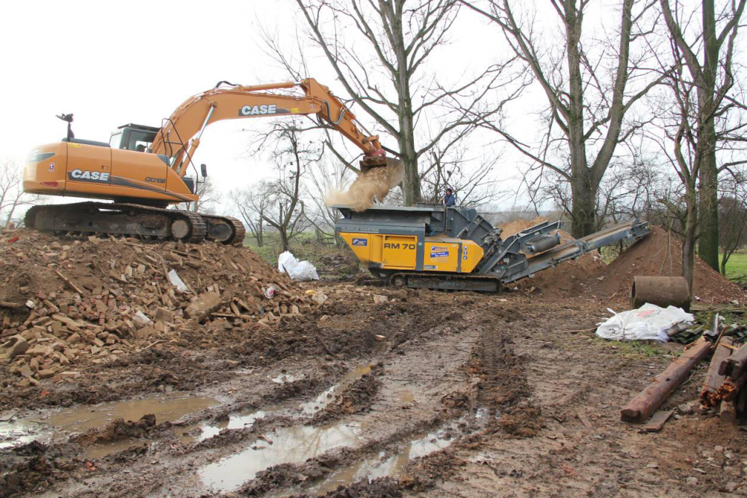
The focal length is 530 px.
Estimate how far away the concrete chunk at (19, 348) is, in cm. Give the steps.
Edges: (19, 335), (10, 359)
Actual span ≈ 28.5 cm
Apparent span = √((19 − 10)² + (359 − 335)²) = 26 px
Distance = focal length × actual span / apparent span = 530 × 28.5 / 26 = 581.0 cm
